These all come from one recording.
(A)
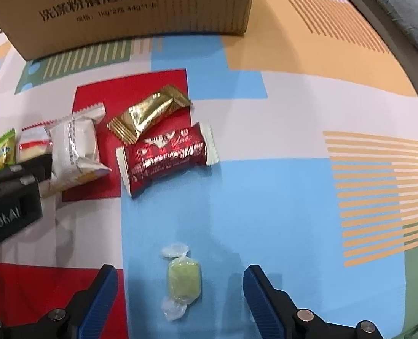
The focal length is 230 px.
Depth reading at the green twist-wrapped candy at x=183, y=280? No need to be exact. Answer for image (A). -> 5 in
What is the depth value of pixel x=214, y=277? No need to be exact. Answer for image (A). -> 5 in
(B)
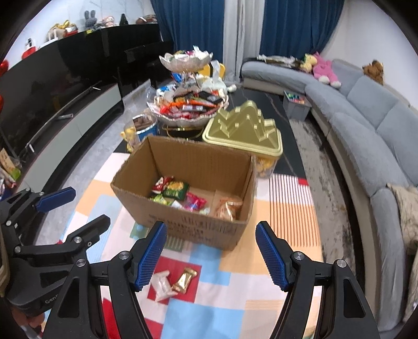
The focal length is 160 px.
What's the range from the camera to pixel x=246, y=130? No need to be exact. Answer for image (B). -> 14 in
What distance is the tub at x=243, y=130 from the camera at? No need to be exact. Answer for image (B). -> 14 in
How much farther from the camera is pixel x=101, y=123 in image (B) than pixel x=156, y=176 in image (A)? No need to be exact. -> 42 in
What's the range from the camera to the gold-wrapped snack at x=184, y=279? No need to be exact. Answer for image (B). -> 11 in
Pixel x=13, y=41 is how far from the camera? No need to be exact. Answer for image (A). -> 6 in
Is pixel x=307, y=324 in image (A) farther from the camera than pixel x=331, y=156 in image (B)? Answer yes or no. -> no
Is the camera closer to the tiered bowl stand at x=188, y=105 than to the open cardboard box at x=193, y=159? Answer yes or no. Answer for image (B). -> no
